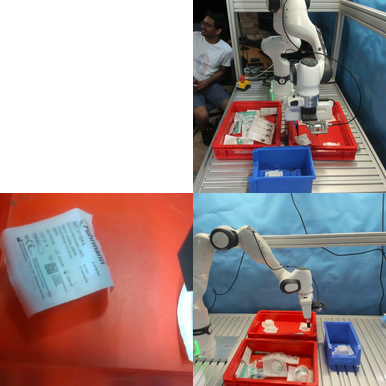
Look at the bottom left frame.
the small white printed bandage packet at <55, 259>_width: 7 centimetres.
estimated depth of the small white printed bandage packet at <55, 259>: 19 centimetres.
